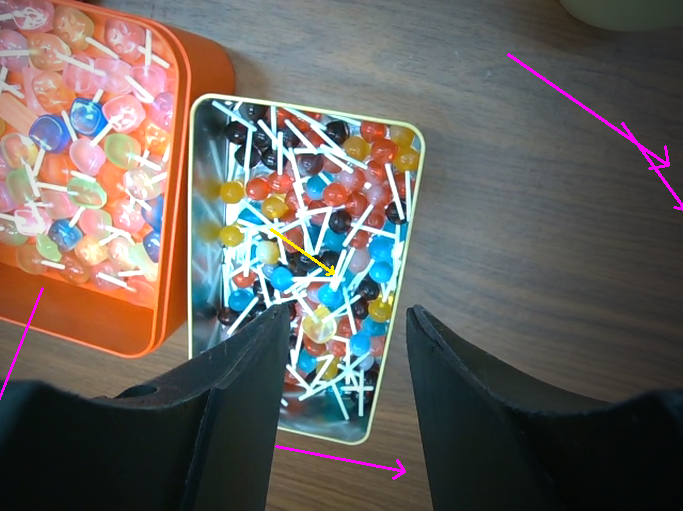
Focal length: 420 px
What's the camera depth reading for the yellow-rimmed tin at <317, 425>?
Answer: about 27.4 cm
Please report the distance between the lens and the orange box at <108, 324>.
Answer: about 26.8 cm
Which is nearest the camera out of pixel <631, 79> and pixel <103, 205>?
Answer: pixel <631, 79>
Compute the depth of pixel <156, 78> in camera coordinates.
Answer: about 23.9 cm
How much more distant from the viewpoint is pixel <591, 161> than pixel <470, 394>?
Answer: about 15.5 cm
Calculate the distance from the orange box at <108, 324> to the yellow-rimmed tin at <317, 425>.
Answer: about 15.0 cm
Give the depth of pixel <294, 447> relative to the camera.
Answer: about 32.8 cm
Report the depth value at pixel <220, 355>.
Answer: about 9.7 cm
